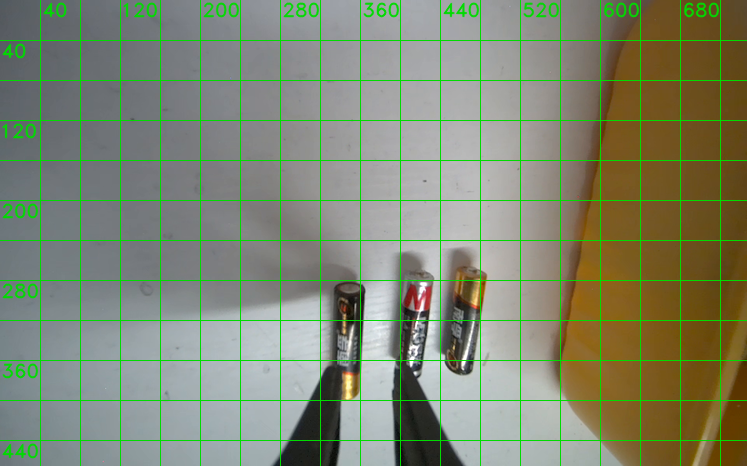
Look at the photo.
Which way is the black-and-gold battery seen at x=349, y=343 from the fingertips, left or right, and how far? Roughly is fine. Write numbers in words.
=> One centimetre left
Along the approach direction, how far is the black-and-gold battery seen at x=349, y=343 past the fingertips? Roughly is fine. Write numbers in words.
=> Two centimetres
